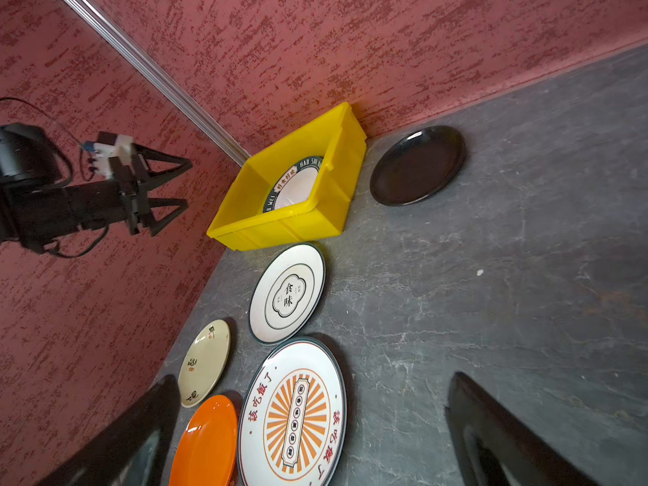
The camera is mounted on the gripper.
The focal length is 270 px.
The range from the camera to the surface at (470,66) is 43.2 cm.
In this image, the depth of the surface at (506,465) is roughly 6.5 cm.
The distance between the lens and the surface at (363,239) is 44.6 cm.
